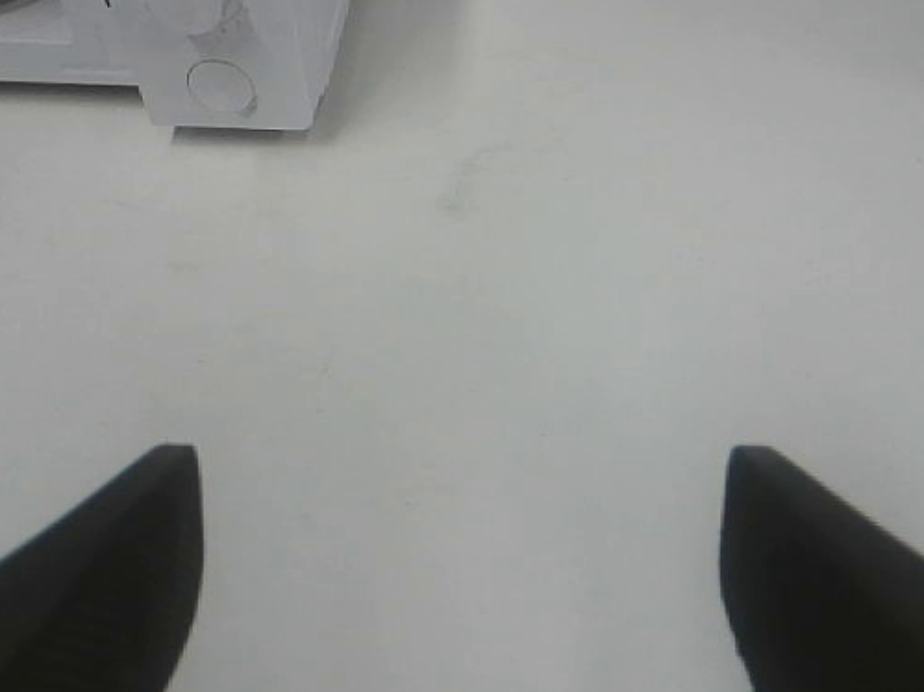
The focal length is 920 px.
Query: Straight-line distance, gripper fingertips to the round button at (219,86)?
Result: I estimate 17.0 inches.
